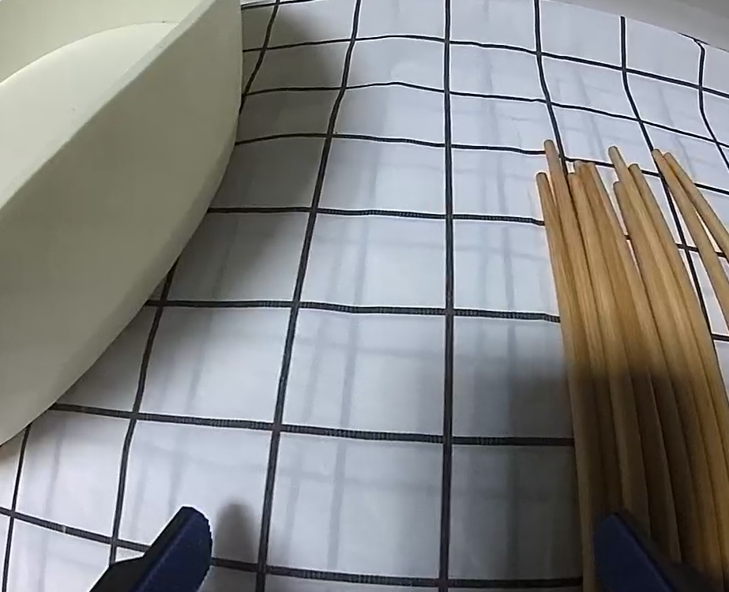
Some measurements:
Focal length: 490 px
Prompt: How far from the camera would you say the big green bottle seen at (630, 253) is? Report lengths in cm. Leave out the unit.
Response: not found

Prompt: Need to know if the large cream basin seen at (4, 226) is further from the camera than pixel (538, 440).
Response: no

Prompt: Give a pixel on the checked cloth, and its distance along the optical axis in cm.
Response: (373, 289), 15.1 centimeters

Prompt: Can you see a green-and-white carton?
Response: no

